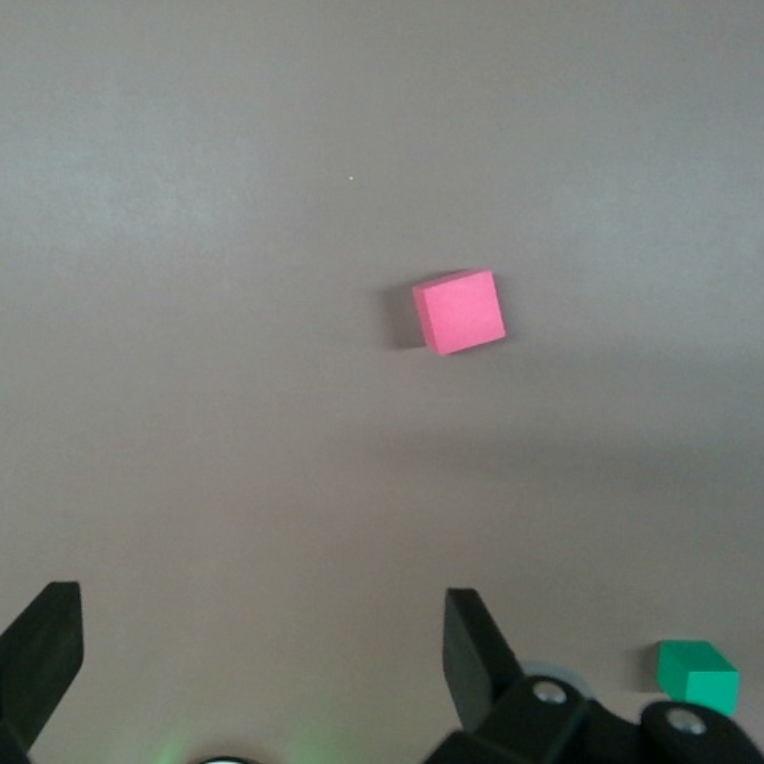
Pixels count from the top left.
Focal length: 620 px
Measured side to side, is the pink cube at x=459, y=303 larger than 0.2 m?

no

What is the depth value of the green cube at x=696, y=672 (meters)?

0.601 m

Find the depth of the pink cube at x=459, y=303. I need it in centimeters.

52.4 cm

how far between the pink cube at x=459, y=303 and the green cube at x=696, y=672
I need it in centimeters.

44.1 cm

